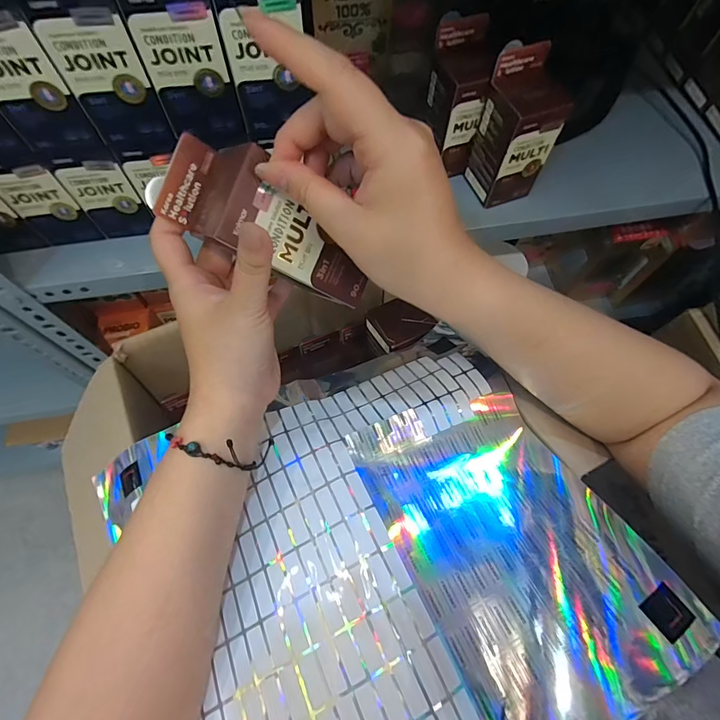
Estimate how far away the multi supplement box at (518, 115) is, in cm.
41.5
